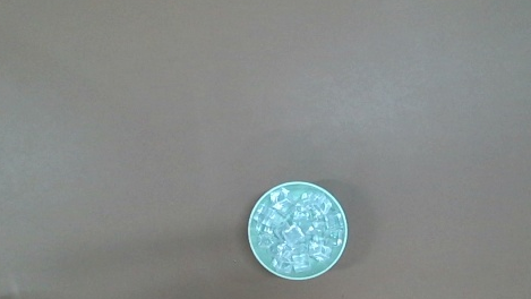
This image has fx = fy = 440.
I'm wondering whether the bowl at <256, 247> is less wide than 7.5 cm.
no
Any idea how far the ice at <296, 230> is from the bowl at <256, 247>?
5.9 cm
